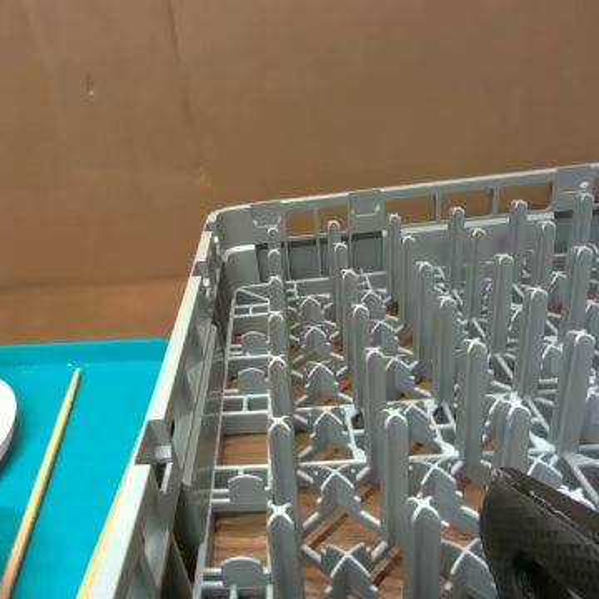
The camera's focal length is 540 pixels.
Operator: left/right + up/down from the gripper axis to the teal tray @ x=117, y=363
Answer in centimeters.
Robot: 9.8 centimeters to the left, then 18.9 centimeters down
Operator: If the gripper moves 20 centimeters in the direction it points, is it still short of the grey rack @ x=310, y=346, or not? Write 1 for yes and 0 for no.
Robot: 1
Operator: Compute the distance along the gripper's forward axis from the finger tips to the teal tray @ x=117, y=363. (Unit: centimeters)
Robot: approximately 35.2 centimeters
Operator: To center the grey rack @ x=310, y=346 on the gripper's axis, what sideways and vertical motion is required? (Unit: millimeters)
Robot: 69 millimeters to the right, then 146 millimeters down
